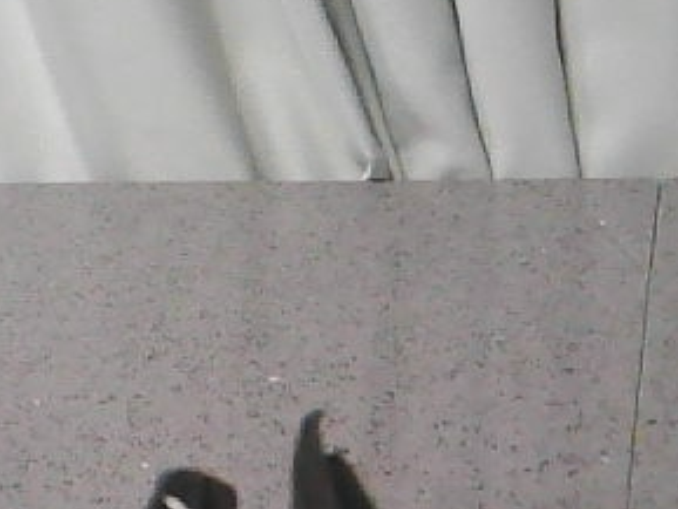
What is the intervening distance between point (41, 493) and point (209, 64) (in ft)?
1.007

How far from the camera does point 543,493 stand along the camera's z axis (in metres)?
0.437

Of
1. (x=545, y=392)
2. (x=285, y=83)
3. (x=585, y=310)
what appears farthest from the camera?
(x=285, y=83)

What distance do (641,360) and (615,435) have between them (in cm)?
5.2

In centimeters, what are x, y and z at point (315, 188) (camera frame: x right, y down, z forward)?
(-1.4, -3.9, 69.1)

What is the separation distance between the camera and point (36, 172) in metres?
0.759

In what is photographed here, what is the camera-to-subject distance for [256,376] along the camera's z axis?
1.735ft

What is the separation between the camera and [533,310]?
54.5 cm

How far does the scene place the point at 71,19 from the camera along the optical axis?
0.686 metres

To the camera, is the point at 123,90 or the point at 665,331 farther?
the point at 123,90

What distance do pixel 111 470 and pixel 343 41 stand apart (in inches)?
11.16

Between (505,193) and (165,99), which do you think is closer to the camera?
(505,193)

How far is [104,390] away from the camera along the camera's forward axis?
53.5 centimetres

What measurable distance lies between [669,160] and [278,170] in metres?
0.225

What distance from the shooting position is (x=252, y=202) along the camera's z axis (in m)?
0.687

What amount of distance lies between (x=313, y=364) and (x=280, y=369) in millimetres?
15

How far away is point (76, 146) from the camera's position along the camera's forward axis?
0.737m

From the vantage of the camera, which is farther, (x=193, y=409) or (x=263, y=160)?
(x=263, y=160)

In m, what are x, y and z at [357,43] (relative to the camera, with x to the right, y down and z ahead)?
(0.010, -0.118, 0.646)

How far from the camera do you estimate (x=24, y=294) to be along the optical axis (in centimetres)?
62.5

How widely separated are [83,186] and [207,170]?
0.288 feet

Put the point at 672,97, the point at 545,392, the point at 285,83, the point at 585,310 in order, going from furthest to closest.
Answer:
1. the point at 285,83
2. the point at 672,97
3. the point at 585,310
4. the point at 545,392

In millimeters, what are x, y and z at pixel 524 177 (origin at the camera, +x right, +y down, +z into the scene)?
(104, -44, 662)
